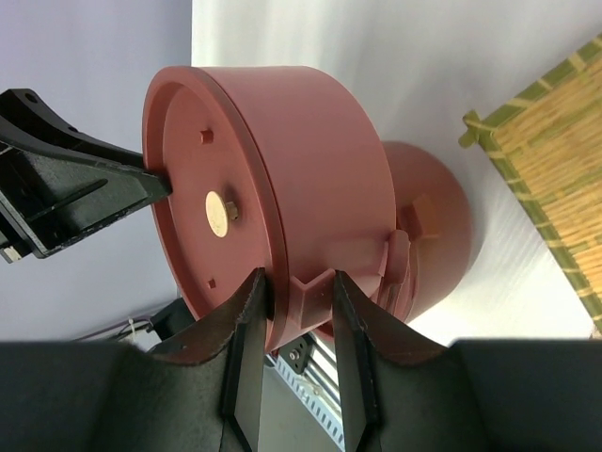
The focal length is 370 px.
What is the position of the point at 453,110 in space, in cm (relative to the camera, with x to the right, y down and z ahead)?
(10.8, -8.7, 26.6)

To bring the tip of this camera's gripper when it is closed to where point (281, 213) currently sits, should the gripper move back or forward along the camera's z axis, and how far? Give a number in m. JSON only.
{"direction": "back", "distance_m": 0.022}

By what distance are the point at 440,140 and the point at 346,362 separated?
234 millimetres

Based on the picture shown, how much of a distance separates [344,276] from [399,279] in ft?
0.107

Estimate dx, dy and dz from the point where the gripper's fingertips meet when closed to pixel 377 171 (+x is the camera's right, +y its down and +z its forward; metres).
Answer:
(0.032, -0.044, 0.005)

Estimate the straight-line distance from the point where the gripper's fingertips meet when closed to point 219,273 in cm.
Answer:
7.2

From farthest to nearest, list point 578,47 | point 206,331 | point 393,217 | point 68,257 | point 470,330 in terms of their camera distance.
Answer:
point 68,257, point 470,330, point 578,47, point 393,217, point 206,331

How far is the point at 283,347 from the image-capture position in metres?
0.509

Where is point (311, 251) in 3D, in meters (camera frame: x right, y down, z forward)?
(0.003, 0.008, 0.135)

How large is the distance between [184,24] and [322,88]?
0.510 m

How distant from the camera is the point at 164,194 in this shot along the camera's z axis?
0.227 m

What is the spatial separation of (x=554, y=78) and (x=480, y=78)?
0.052 m

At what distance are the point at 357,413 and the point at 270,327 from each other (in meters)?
0.072

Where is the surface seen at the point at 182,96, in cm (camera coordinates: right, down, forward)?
(-5.8, -6.4, 17.5)

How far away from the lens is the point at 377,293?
16.5 centimetres

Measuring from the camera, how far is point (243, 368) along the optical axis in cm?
7.6

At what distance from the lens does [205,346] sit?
0.076 metres

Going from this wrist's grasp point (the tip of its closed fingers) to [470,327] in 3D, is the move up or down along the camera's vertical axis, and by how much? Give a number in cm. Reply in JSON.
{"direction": "down", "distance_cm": 5.9}

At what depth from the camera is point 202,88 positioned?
13.8cm

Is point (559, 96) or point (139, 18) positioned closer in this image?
point (559, 96)

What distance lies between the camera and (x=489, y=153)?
23.4 cm

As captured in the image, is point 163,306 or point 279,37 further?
point 163,306

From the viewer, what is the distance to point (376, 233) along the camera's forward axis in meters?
0.154

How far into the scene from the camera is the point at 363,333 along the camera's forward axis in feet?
0.276

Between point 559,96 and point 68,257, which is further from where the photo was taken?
point 68,257

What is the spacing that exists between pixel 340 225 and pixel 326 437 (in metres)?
0.449

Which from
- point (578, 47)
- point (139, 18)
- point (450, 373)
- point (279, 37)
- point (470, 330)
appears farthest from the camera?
point (139, 18)
